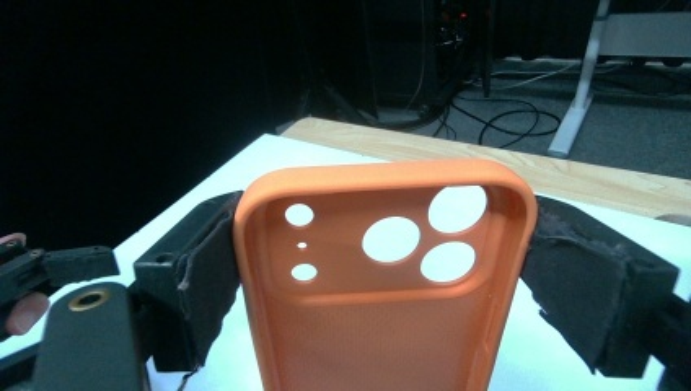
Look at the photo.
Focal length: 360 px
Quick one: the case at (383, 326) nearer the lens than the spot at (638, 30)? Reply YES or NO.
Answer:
YES.
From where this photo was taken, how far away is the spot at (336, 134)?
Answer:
59 cm.
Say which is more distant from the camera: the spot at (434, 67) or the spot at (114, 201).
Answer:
The spot at (434, 67).
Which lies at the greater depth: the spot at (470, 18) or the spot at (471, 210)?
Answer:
The spot at (470, 18).
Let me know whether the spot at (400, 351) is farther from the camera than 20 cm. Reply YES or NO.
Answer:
NO.
